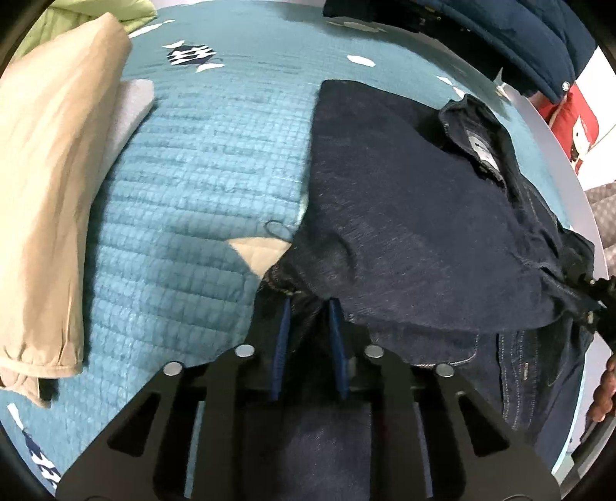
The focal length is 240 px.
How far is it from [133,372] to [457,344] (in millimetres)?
212

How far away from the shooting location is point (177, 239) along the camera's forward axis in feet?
0.418

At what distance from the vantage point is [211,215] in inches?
5.40

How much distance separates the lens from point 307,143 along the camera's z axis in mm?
173

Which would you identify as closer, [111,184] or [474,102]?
[111,184]

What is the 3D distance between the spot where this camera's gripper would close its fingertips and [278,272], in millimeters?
27

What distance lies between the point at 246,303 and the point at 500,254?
0.216m

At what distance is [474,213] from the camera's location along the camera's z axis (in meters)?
0.173

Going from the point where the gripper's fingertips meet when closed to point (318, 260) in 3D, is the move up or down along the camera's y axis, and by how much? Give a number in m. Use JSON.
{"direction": "up", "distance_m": 0.028}

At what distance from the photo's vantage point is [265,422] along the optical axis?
9.8cm

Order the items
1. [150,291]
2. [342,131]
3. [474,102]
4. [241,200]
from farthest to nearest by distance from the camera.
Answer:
[474,102]
[342,131]
[241,200]
[150,291]

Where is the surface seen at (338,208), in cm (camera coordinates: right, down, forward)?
(1.8, -2.5, 14.3)

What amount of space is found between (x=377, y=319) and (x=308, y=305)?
0.041 metres

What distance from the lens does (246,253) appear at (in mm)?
133

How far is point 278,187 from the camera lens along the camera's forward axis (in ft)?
0.502

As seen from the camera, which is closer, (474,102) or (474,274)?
(474,274)

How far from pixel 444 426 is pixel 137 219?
18.5 centimetres

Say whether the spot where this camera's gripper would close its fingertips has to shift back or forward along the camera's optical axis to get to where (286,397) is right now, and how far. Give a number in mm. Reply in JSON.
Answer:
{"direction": "back", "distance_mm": 25}

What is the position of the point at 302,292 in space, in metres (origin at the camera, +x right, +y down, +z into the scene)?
(-0.003, 0.023, 0.124)

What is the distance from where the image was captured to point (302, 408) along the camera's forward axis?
0.104 metres

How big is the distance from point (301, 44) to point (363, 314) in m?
0.364

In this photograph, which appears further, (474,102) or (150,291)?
(474,102)

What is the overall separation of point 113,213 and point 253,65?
0.722 ft

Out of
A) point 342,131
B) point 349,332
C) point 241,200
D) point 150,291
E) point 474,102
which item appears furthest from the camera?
point 474,102

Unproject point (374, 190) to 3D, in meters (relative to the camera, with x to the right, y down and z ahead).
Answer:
(0.045, -0.039, 0.154)

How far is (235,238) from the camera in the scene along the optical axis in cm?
13.5

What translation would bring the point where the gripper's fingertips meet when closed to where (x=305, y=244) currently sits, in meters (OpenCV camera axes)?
(-0.001, -0.037, 0.004)
